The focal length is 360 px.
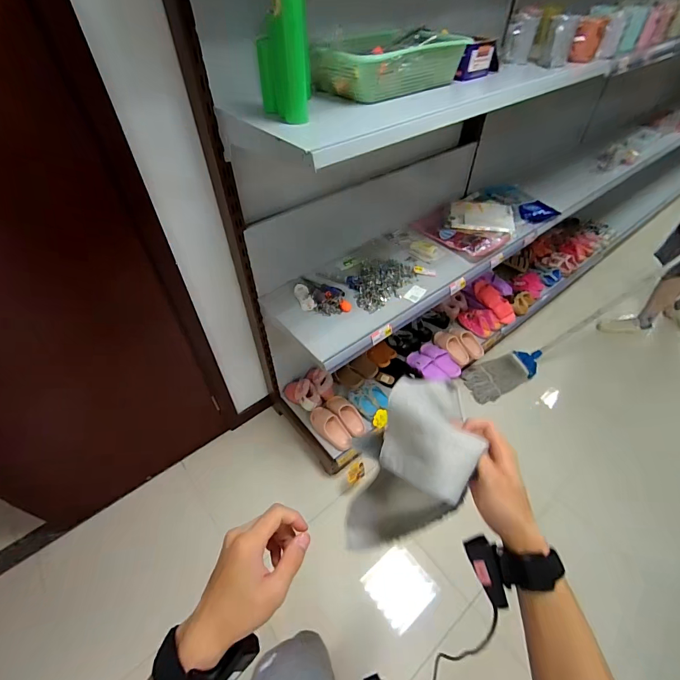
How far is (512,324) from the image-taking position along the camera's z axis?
6.827 feet

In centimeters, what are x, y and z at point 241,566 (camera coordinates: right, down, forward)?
(-9.2, 21.1, 33.5)

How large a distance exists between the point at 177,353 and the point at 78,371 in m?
0.394

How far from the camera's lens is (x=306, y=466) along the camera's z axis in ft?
6.122

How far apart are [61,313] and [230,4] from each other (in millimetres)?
1211

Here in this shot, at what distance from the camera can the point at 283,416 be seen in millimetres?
1849

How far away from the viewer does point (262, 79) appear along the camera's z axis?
2.537 ft

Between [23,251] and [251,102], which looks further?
[23,251]

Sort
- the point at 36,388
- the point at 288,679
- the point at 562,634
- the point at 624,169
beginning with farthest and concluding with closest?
the point at 624,169 → the point at 36,388 → the point at 288,679 → the point at 562,634

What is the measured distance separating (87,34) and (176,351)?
1.116 m

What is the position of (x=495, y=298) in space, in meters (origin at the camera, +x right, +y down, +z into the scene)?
(0.880, -0.236, 2.033)

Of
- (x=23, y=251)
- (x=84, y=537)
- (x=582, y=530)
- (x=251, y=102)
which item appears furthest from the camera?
(x=582, y=530)

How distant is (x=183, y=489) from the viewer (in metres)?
1.740

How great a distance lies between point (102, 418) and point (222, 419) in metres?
0.495

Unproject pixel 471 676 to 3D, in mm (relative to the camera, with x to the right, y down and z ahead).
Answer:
(348, 892, 950)

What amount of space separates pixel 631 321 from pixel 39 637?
340.2cm

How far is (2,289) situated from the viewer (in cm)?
120.4

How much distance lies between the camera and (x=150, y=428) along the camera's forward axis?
1.637m

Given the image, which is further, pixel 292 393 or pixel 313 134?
pixel 292 393

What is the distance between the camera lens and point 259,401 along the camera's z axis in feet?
5.933

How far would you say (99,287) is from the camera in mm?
1422

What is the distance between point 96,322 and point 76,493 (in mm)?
765
